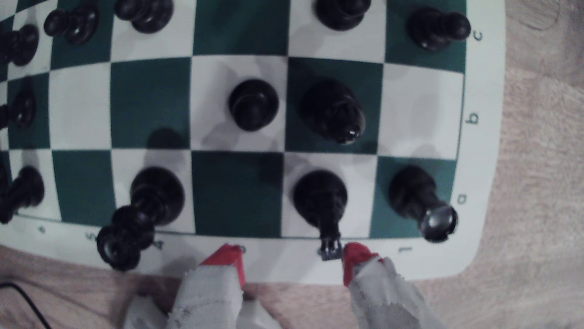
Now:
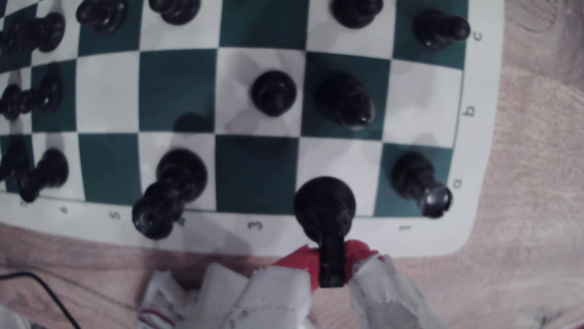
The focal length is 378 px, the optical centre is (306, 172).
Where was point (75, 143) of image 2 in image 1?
[50, 161]
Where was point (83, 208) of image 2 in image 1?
[60, 228]
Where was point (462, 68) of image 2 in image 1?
[462, 71]
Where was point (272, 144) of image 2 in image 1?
[253, 161]
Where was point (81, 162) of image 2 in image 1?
[55, 181]
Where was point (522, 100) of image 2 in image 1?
[529, 105]
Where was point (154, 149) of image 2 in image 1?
[127, 167]
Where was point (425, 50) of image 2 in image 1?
[421, 52]
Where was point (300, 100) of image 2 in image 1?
[282, 111]
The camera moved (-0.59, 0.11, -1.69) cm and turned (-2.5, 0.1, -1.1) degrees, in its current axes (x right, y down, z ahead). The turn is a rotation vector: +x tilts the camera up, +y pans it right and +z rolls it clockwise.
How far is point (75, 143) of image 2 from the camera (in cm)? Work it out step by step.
Match in image 1: (50, 161)
Lens distortion: too large to triangulate
Estimated depth ≈ 15.3 cm
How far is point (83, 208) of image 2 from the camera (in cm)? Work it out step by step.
Match in image 1: (60, 228)
Lens distortion: too large to triangulate
Estimated depth ≈ 16.4 cm
